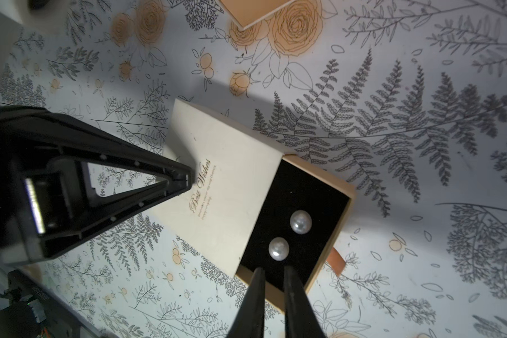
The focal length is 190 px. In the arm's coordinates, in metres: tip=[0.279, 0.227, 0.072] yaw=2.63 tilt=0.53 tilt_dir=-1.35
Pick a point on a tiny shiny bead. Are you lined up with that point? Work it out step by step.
Tiny shiny bead: at (278, 248)
Where the gripper would land: (289, 252)
Gap right in the picture ~ -0.006 m
Gap up in the picture ~ 0.002 m
Picture right, in the arm's axes = (cos(yaw), sin(yaw)) = (cos(2.63), sin(2.63)) = (-0.872, 0.490)
Picture up, in the arm's axes = (-sin(yaw), cos(yaw)) = (-0.490, -0.872)
Move = gap right * picture right + gap up * picture up = -0.006 * (-0.872, 0.490) + 0.002 * (-0.490, -0.872) = (0.004, -0.005) m
New position = tip + move = (0.279, 0.227) + (0.004, -0.005) = (0.283, 0.222) m
Distance to move = sqrt(0.004**2 + (-0.005)**2) = 0.006 m
Lined up (within 0.02 m)? 0.006 < 0.02, so yes
